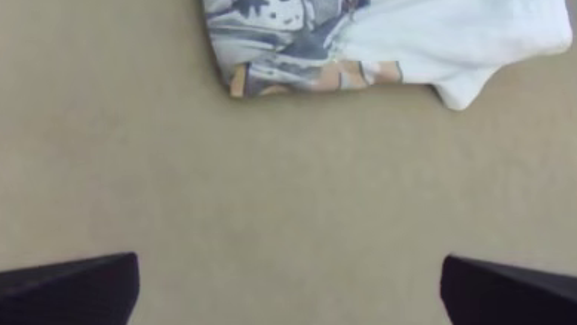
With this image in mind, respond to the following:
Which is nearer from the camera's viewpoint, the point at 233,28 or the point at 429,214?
the point at 233,28

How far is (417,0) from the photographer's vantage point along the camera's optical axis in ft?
1.133

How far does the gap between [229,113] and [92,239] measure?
0.111 metres

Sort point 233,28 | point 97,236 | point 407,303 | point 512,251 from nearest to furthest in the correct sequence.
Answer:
1. point 97,236
2. point 233,28
3. point 407,303
4. point 512,251

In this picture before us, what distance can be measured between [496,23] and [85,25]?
0.298m

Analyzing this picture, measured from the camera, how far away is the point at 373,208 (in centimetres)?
34.3

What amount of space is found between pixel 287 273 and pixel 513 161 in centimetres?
24.8

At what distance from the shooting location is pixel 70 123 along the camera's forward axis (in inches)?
10.25

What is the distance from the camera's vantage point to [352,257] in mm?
328

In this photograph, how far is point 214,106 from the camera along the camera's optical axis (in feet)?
0.996

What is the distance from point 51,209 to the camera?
0.247 meters

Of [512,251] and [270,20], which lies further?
[512,251]

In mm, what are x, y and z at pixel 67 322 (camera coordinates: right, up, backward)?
(-37, -27, -77)

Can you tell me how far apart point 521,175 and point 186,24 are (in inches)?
12.46

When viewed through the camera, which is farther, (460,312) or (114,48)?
(114,48)

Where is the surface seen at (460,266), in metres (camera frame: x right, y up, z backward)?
(0.034, -0.021, -0.098)

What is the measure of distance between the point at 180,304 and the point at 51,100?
13.2 cm

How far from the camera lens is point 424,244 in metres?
0.359

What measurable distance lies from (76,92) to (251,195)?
0.118 m

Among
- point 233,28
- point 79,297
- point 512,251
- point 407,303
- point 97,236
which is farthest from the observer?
point 512,251

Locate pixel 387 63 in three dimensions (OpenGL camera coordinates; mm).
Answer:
(69, 69, -348)

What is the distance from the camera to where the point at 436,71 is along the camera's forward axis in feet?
1.220

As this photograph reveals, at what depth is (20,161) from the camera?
0.798 ft
